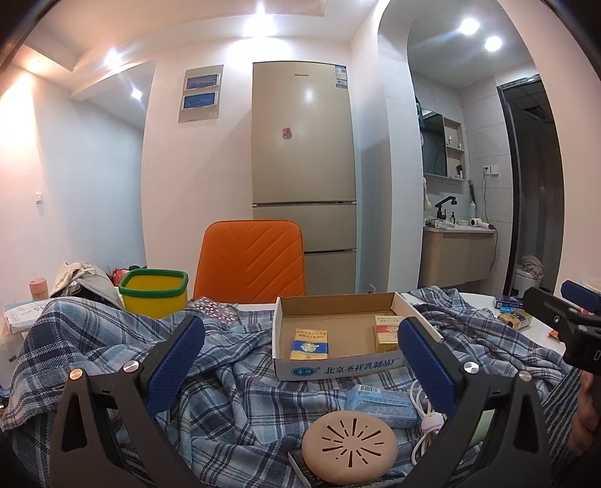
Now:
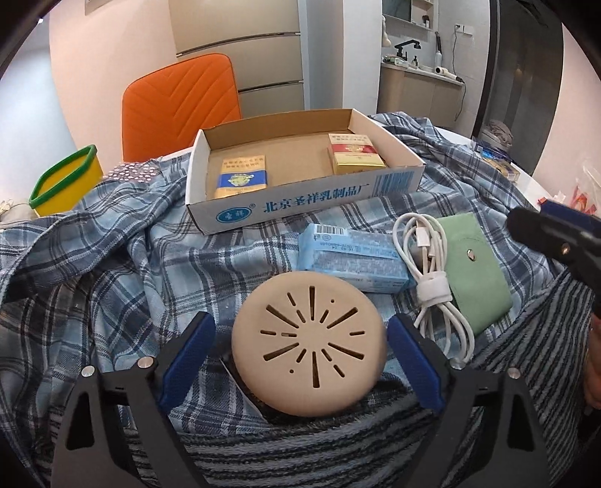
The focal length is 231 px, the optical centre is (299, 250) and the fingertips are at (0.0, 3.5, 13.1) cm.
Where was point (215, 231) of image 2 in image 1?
[286, 379]
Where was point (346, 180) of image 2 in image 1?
[384, 356]
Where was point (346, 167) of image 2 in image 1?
[385, 345]
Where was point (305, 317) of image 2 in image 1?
[348, 434]
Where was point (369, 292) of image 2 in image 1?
[389, 427]
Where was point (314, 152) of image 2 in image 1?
[363, 329]
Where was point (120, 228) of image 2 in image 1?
[215, 357]
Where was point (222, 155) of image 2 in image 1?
[292, 321]
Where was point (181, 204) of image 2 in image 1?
[259, 352]
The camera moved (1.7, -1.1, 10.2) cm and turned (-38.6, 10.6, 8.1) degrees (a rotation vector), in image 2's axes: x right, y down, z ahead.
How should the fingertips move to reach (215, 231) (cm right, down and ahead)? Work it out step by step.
Match in image 1: (286, 379)
Lens distortion: too large to triangulate
Depth by eye: about 20.2 cm
Right of the camera: about -7.7 cm
Down from the camera: about -1.7 cm
From the fingertips = (right, down, depth) - fingertips = (-7.7, -1.7, 20.2) - (0.0, 3.5, 13.1) = (-7.7, -5.2, 7.1) cm
If I closed now, would that point be between the fingertips? no
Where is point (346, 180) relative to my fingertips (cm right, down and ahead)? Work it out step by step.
Match in image 1: (384, 356)
Lens distortion: too large to triangulate
Depth by eye: about 19.8 cm
Right of the camera: about 4.2 cm
Down from the camera: about -6.3 cm
From the fingertips = (right, down, depth) - fingertips = (4.2, -6.3, 19.8) - (0.0, 3.5, 13.1) = (4.2, -9.8, 6.7) cm
If I closed now, would that point be between the fingertips? no
